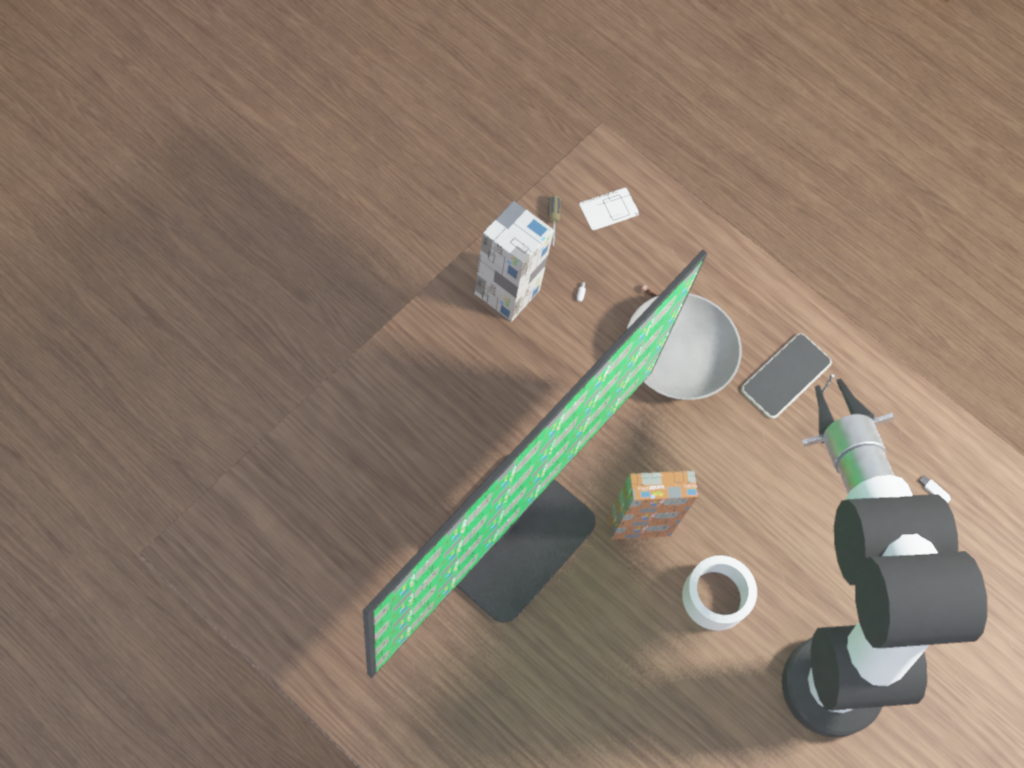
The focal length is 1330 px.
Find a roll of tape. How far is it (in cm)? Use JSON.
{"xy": [730, 571], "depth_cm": 193.6}
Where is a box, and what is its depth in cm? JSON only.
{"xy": [652, 504], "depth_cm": 181.3}
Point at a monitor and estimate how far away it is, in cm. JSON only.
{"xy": [515, 490], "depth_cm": 165.1}
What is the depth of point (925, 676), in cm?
171.1
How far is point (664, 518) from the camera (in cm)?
188.2
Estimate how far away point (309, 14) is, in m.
3.229
